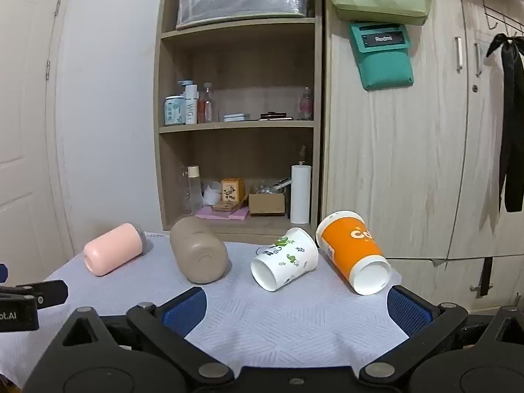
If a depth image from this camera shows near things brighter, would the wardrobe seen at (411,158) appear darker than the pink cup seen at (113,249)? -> yes
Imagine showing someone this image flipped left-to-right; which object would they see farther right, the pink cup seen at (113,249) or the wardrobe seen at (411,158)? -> the pink cup
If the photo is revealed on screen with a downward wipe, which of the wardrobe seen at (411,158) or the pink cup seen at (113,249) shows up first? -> the wardrobe
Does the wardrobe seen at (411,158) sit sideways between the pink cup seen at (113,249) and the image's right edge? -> yes
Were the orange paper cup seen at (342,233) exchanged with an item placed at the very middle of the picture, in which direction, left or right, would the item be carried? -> right
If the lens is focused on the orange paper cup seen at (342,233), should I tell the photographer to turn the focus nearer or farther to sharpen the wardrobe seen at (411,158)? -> farther
